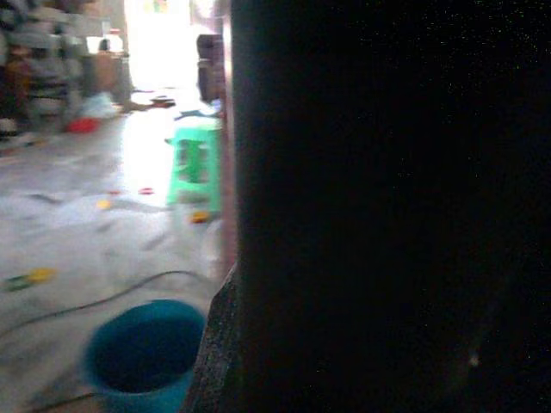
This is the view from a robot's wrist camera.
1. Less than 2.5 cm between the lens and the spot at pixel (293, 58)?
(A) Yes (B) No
B
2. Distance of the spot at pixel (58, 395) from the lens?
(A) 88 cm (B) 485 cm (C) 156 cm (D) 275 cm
A
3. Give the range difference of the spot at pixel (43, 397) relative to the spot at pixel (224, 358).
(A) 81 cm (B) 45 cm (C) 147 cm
A
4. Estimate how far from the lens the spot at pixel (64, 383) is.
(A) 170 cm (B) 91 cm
B
